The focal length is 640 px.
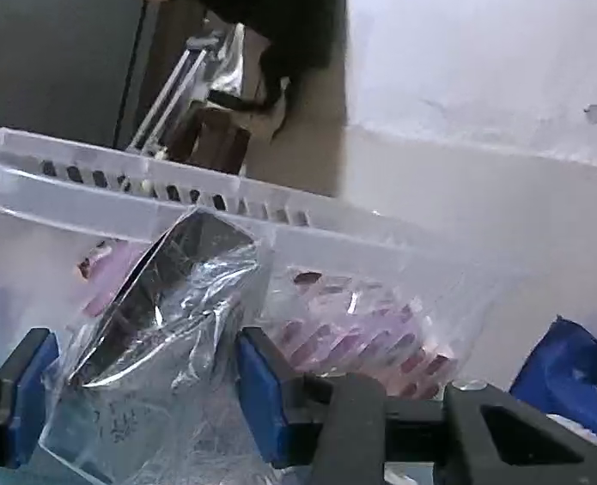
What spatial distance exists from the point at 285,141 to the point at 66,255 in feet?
4.41

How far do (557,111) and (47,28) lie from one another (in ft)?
7.09

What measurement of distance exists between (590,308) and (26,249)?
0.80 meters

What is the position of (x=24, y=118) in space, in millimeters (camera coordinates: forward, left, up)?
(2432, 1120, 511)

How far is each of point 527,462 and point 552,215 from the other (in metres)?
0.88

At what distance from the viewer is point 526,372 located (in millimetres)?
777

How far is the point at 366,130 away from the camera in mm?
1289

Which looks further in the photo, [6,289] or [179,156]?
[179,156]

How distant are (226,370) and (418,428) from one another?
2.30 inches

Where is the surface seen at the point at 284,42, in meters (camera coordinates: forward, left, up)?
(1.334, 0.020, 0.427)

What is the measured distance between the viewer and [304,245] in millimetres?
244

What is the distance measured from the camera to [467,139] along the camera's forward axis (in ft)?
3.49

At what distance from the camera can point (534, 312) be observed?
90.6cm

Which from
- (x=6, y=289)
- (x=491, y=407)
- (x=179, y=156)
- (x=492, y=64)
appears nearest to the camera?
(x=491, y=407)

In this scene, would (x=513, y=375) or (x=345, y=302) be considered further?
(x=513, y=375)

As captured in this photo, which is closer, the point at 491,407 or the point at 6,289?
the point at 491,407

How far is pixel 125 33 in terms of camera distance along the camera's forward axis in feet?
8.48

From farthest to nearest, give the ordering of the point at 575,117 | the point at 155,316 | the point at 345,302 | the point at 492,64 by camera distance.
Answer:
1. the point at 492,64
2. the point at 575,117
3. the point at 345,302
4. the point at 155,316

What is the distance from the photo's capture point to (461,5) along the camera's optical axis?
3.572 feet

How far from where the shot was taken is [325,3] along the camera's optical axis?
4.481ft

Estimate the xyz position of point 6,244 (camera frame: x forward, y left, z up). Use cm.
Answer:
(21.4, 10.5, -0.1)

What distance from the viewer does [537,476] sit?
0.08 m

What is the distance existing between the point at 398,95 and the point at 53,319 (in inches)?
42.71
